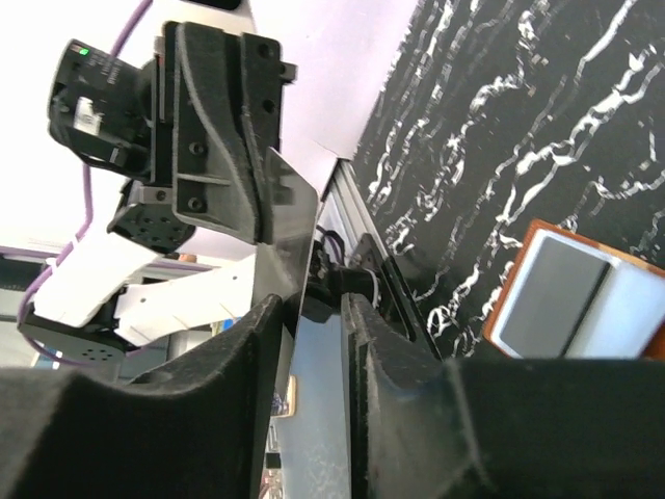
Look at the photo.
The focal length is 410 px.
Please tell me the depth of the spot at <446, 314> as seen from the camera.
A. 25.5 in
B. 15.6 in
B
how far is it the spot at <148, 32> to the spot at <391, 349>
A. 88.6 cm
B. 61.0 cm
B
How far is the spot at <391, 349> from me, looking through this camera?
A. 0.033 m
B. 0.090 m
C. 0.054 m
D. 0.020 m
B
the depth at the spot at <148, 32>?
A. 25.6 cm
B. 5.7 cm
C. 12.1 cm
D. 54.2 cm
D
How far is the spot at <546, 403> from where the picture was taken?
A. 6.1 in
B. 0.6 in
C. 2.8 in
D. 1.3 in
D
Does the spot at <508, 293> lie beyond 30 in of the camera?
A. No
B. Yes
A
